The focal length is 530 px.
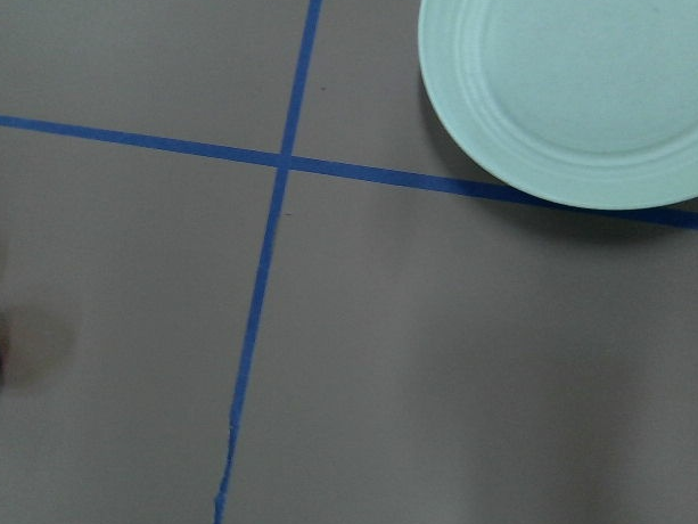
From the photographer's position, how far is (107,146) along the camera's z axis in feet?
1.488

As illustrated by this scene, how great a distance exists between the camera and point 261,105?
1.327 ft

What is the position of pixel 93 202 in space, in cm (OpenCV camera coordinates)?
(-22.0, -5.2, 45.5)

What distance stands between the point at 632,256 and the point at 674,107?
9.0cm

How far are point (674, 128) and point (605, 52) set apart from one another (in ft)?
0.204

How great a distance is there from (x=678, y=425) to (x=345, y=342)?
0.210 meters

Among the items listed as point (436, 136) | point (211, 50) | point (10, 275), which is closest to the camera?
point (436, 136)

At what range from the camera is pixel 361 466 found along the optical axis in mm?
364

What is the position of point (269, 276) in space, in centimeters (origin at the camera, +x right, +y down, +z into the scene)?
(-6.0, 1.1, 39.6)

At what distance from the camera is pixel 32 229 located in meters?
0.478

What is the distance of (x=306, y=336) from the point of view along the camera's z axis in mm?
383

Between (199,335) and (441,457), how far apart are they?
0.667 ft

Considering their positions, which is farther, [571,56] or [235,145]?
[235,145]

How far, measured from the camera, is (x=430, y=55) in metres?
0.340

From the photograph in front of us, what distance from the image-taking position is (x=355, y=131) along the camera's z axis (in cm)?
37.8

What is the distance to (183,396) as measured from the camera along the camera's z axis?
1.364 ft

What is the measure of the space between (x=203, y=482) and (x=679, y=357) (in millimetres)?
342

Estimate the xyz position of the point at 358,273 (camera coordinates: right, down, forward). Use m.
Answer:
(0.006, 0.008, 0.372)

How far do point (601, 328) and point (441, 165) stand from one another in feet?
0.476

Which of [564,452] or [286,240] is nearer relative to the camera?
[564,452]

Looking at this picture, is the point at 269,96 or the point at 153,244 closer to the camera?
the point at 269,96

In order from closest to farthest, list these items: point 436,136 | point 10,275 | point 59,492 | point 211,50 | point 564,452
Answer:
point 564,452 → point 436,136 → point 211,50 → point 59,492 → point 10,275

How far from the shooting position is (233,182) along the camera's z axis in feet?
1.342
